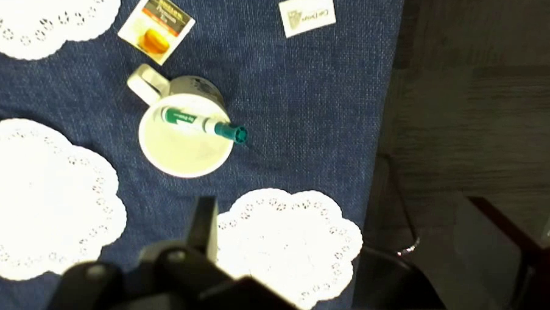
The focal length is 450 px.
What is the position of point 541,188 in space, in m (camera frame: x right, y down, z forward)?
(1.013, 0.128, 1.760)

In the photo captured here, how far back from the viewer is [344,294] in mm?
742

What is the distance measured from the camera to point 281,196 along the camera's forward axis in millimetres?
621

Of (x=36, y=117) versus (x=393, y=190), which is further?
(x=393, y=190)

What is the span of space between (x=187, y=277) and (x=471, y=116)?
63.71 inches

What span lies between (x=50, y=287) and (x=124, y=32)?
0.41 meters

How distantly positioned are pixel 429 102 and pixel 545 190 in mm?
655

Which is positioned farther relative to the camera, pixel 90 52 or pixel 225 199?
pixel 225 199

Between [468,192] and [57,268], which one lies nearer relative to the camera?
[57,268]

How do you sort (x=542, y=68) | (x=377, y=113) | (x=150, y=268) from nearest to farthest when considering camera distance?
(x=150, y=268)
(x=377, y=113)
(x=542, y=68)

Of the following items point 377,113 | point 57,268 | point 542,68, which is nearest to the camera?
point 377,113

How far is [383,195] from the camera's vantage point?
1.69 metres

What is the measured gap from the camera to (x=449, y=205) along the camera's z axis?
5.748 ft

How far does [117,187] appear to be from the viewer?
580 mm

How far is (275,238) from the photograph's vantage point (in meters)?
0.66

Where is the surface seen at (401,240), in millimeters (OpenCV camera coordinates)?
(503, 342, 1817)

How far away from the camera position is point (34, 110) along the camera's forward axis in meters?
0.52

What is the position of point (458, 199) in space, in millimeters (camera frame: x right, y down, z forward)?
(696, 172, 1742)

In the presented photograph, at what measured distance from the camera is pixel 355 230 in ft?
2.20

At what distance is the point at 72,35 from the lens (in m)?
0.48

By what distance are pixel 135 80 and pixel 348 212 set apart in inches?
14.16

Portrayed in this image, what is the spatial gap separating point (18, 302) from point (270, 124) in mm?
479

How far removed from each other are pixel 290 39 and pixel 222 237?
29.8cm
